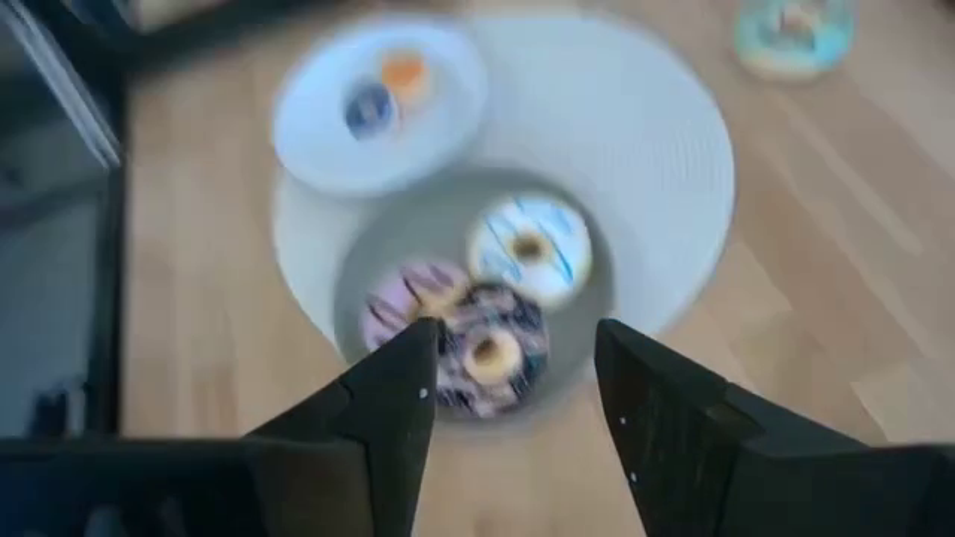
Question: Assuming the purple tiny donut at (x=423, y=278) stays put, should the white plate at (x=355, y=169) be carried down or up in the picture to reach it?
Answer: Down

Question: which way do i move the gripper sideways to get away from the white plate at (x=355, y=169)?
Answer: Right

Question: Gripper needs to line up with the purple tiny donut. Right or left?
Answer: Left

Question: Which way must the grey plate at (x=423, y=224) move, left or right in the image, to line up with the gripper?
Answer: Right

